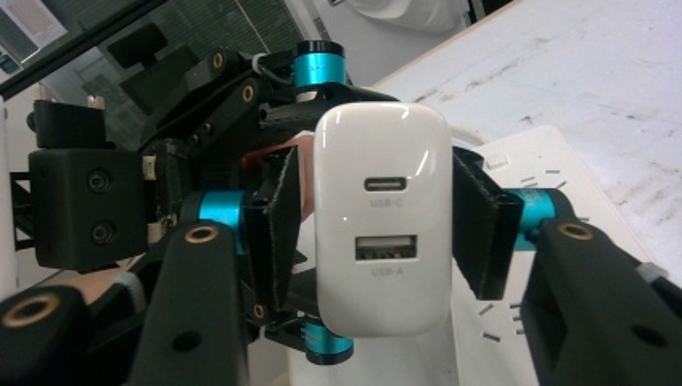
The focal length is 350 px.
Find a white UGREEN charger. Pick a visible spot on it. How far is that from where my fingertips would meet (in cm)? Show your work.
Where the fingertips would meet: pixel (368, 213), depth ≈ 11.2 cm
White UGREEN charger: pixel (382, 140), depth ≈ 8.4 cm
Ahead = object depth - fingertip depth = 8.4 - 11.2 = -2.8 cm
Right of the fingertips ≈ 0.1 cm
Down from the fingertips ≈ -1.9 cm
Total distance = √(ahead² + right² + down²) = √((-2.8)² + 0.1² + (-1.9)²) = 3.4 cm
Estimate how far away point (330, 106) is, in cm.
9.5
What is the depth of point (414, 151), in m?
0.09
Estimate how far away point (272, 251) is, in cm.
8.3
